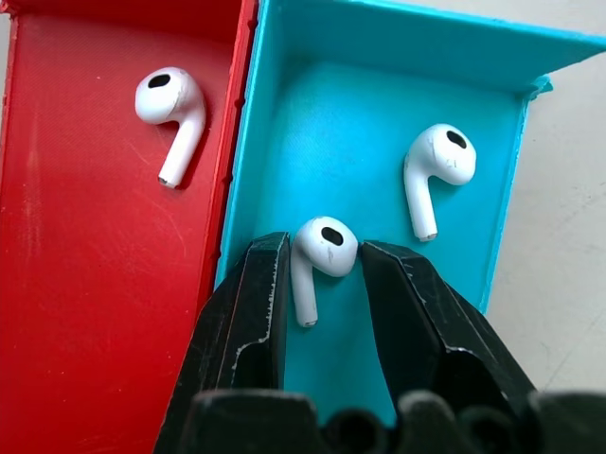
Prompt: The earbud located at (317,260) — depth, in inches? Leave out the unit.
Response: 4.0

Prompt: The point at (120,313) is how far from the camera, in inches? Leave out the unit.
Response: 4.6

Prompt: If I'm looking through this camera, how far away is the point at (358,232), in inches? Leave out the unit.
Response: 4.3

